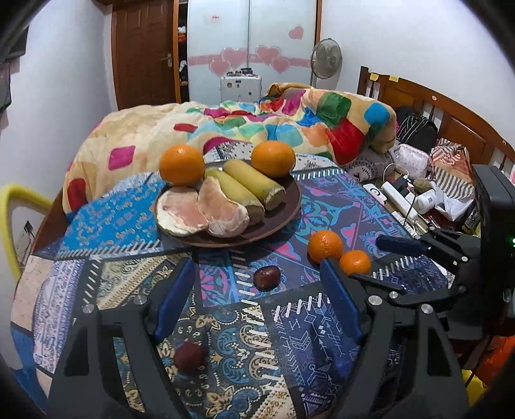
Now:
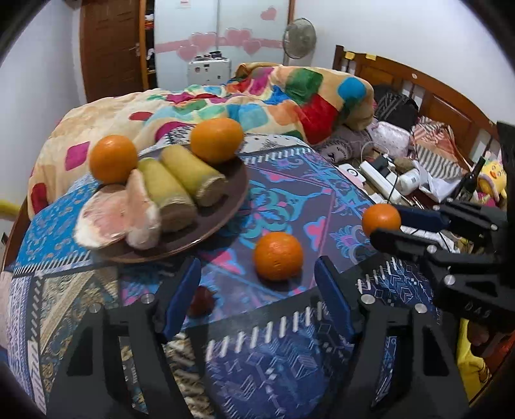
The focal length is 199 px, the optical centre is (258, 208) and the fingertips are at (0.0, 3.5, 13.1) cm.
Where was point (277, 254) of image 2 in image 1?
[327, 244]
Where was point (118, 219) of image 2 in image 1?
[197, 213]
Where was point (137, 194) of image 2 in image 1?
[217, 195]
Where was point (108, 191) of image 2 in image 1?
[179, 192]
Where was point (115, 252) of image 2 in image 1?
[196, 239]
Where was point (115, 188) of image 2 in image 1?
[185, 190]
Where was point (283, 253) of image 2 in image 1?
[331, 243]
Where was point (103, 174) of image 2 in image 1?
[174, 177]
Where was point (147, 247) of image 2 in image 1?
[233, 235]
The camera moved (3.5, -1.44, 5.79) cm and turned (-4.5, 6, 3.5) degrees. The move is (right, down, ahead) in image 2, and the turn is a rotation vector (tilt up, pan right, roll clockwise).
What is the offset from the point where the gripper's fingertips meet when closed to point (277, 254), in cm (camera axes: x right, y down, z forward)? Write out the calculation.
Same point in image 1: (327, 244)
Lens distortion: small
Without the rotation = (327, 244) rotated by (4.5, -6, -3.5) degrees = (305, 224)
Disparity in y = 224 - 254 = -30 px
Pixels from centre = 224 - 208 = 16 px
Depth = (focal length × move down - pixels from centre × move ahead) / disparity = (199 × (-1.44) - 16 × 5.79) / (-30) = (-286.56 - 92.64) / (-30) = -379.2 / (-30) = 12.6 cm
Right of the camera ≈ 1.2 cm
Down from the camera ≈ 3.1 cm
From the fingertips = (right, down, depth) - fingertips = (1.2, 3.1, 12.6) - (0.0, 3.5, 13.1) = (1.2, -0.4, -0.5) cm
If I closed now, would that point be between the fingertips? yes
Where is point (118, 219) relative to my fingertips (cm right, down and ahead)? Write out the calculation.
Same point in image 1: (197, 213)
Lens distortion: too large to triangulate
Depth by eye ≈ 14.1 cm
Right of the camera ≈ -12.2 cm
Down from the camera ≈ 1.0 cm
From the fingertips = (right, down, depth) - fingertips = (-12.2, 1.0, 14.1) - (0.0, 3.5, 13.1) = (-12.2, -2.5, 1.0) cm
If I closed now, would that point be between the fingertips? no
